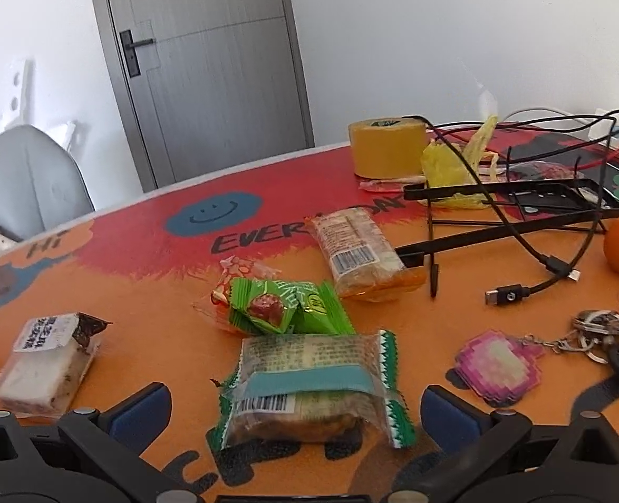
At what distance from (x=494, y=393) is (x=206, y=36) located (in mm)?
1860

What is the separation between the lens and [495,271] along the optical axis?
234 mm

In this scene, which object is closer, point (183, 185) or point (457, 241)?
point (457, 241)

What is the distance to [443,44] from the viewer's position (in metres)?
0.79

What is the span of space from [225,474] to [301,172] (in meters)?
0.35

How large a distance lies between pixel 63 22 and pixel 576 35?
187.7 centimetres

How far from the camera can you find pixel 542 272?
22.6 cm

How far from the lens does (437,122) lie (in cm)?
92.7

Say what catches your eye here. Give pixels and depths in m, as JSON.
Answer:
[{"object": "yellow tape roll", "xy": [385, 148], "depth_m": 0.369}, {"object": "biscuit pack", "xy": [359, 253], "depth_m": 0.226}, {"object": "pink charm", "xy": [498, 366], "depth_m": 0.166}, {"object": "orange packet", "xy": [224, 286], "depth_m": 0.213}, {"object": "green-edged cake packet", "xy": [314, 388], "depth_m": 0.150}]

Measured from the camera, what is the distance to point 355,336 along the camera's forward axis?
0.17 m

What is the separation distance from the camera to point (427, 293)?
22.5 centimetres

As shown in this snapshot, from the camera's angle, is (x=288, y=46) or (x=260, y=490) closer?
(x=260, y=490)

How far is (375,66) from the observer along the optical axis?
44.55 inches

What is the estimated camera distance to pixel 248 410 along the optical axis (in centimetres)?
14.6

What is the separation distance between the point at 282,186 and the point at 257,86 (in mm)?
1561

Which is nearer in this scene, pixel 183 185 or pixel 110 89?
pixel 183 185

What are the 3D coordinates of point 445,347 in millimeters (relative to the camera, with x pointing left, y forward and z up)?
(-69, 187, -47)

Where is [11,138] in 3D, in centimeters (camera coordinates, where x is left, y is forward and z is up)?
(72.6, 74.2, 30.3)
